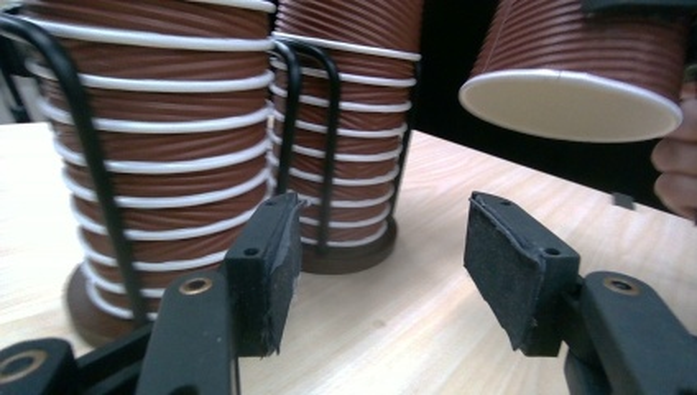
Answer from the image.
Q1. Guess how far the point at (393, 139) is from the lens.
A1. 215 millimetres.

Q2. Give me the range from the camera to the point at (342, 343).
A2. 176 millimetres.

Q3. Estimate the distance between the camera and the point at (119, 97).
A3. 115 millimetres.

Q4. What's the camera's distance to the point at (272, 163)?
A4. 177 millimetres.

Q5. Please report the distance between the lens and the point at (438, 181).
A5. 396 millimetres.

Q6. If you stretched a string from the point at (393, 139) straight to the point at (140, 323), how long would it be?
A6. 159 millimetres.

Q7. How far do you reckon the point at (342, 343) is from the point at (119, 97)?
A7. 140 millimetres.

